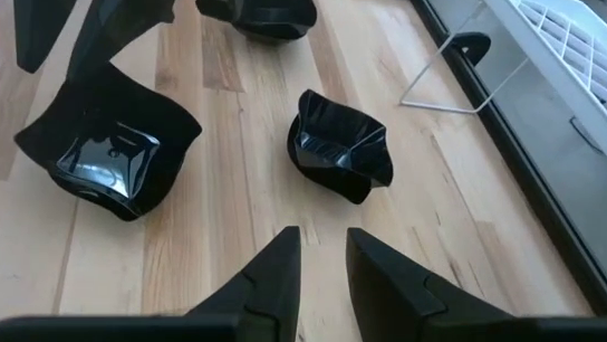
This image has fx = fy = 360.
Q: Am I right that the spot at <288, 262> is closer to the camera than the spot at <6, 244>, or not?
A: No B: Yes
A: B: Yes
Q: Am I right that the spot at <300, 55> is closer to the camera than the spot at <349, 34>, or not?
A: Yes B: No
A: A: Yes
Q: Am I right that the spot at <280, 182> is closer to the camera than the spot at <545, 7>, or not?
A: No B: Yes
A: B: Yes
Q: Along the viewing direction, how far away is the spot at <584, 254>?
A: 37.0 cm B: 62.2 cm
A: A: 37.0 cm
Q: Distance of the spot at <545, 7> relative to the spot at <280, 182>?
A: 59.5 cm B: 30.8 cm
A: B: 30.8 cm
Q: How far from the spot at <349, 34> is the spot at <288, 262>?
A: 25.8 cm B: 47.4 cm C: 87.2 cm
A: B: 47.4 cm
